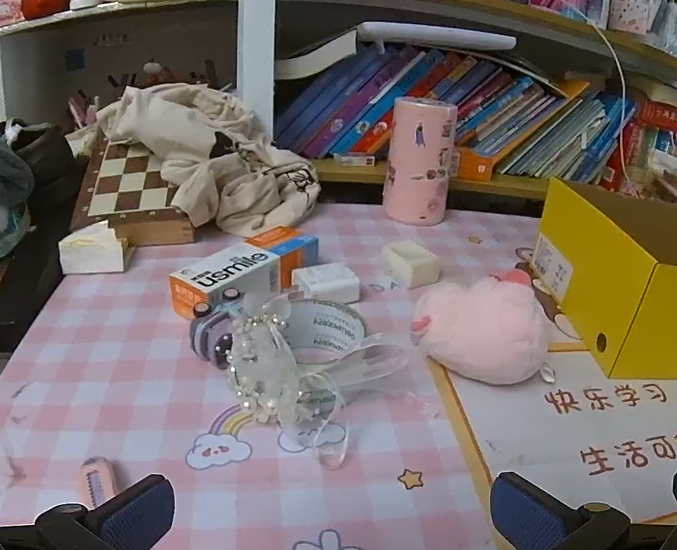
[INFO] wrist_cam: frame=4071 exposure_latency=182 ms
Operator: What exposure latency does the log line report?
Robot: 182 ms
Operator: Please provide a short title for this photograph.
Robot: Assorted Items on a Cluttered Desk
Operator: In this image, is the pink checked cloth at x=123, y=380 over 70 centimetres away from the camera? Format: JSON
Robot: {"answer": false}
Operator: How much distance lies between the beaded ribbon at x=267, y=380 and the point at x=99, y=479, point to point? In centimeters, please. Format: JSON
Robot: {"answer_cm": 12.8}
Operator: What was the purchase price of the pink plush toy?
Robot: The photo cannot show its price.
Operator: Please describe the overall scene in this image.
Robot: A desk with a pink and white checked covering holds various items, including a pink plush toy, a roll of tape, a beaded ribbon accessory and several boxes. A chessboard partly covered by pale fabric lies towards the back, near a shelf filled with books. Two dark gripper fingers are visible at the bottom edge.
Operator: The chessboard at x=130, y=184 from point x=642, y=504, distance? In centimeters, please. Format: JSON
Robot: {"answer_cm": 60.4}
